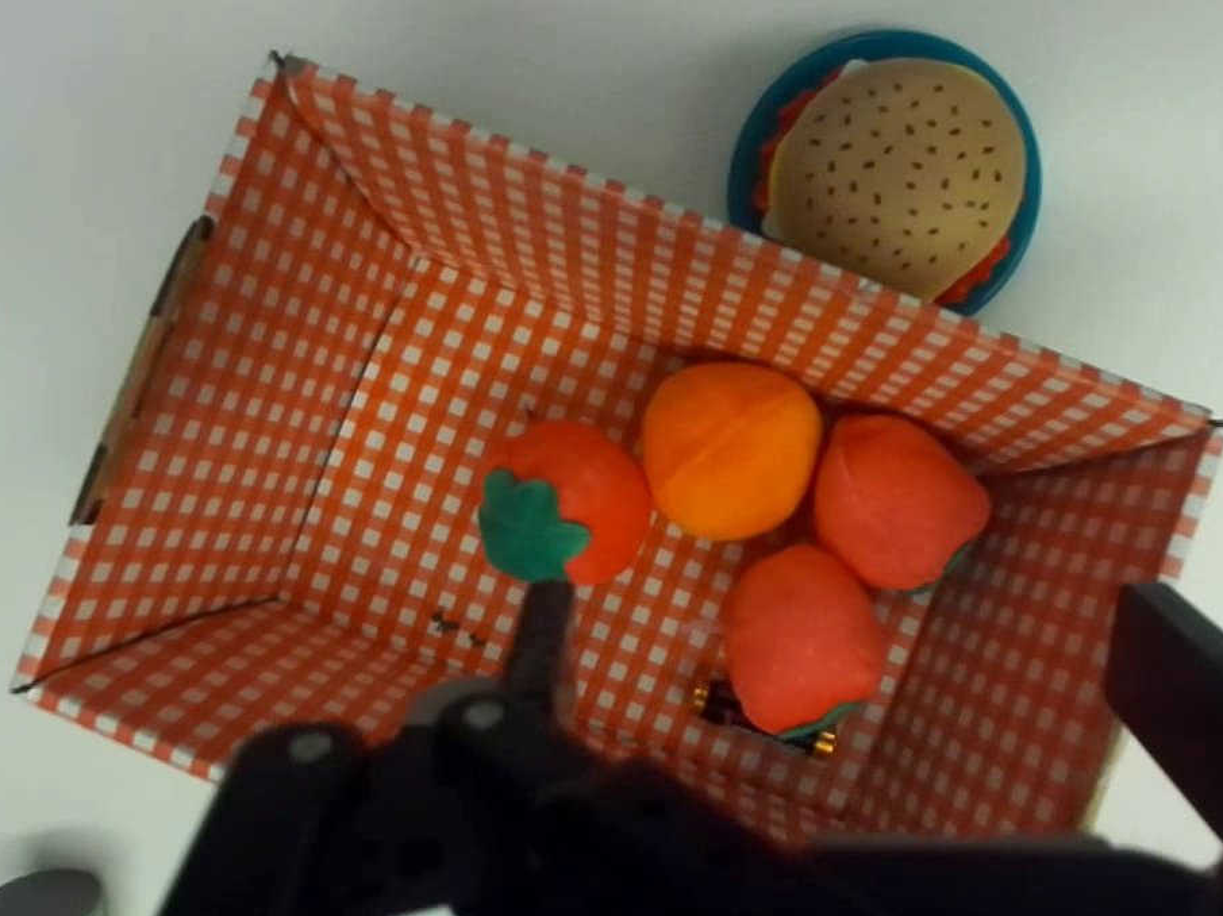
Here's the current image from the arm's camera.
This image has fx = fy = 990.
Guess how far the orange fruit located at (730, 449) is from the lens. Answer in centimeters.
30.1 cm
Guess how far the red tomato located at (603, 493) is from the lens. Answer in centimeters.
29.5 cm
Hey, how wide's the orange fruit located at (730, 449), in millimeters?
55 mm
